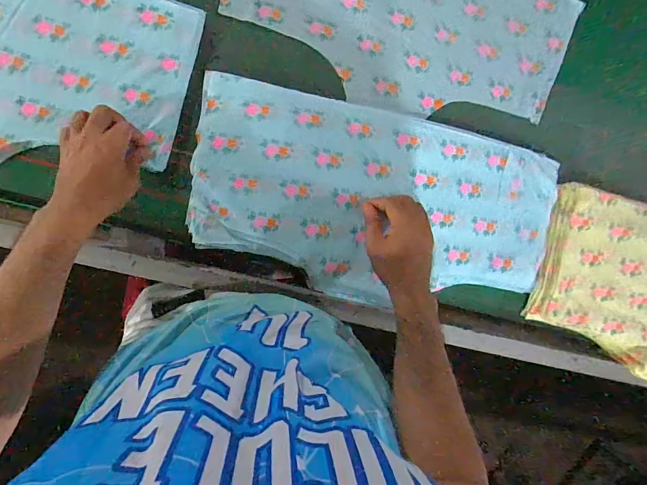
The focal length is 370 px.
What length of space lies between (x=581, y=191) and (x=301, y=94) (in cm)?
46.3

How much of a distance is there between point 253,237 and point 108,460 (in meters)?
0.329

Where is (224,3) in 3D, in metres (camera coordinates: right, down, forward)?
(-0.136, -0.327, 0.495)

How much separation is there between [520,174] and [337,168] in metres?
0.291

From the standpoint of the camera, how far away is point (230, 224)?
0.490m

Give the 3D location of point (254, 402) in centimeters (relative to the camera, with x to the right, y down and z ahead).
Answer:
(-5.6, 12.7, 29.1)

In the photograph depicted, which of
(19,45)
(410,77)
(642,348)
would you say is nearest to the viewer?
(19,45)

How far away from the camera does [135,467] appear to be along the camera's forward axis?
0.199m

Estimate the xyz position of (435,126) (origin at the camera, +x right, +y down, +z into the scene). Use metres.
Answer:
(0.167, -0.175, 0.571)

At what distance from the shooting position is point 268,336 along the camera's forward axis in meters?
0.369

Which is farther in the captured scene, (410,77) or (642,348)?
(642,348)

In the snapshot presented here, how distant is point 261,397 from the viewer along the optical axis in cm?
29.8

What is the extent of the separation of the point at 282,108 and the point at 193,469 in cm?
43.4

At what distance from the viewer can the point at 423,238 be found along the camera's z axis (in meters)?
0.492

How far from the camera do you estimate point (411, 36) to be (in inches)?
22.41

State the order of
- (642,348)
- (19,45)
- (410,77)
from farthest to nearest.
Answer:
(642,348), (410,77), (19,45)

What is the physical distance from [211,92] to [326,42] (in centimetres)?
18.4

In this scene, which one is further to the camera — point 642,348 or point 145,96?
point 642,348

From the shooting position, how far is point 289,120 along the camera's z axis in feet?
1.672

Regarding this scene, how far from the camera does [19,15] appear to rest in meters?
0.425

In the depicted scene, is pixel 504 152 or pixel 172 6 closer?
pixel 172 6

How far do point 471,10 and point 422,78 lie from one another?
0.136 metres

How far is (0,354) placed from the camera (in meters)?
0.307
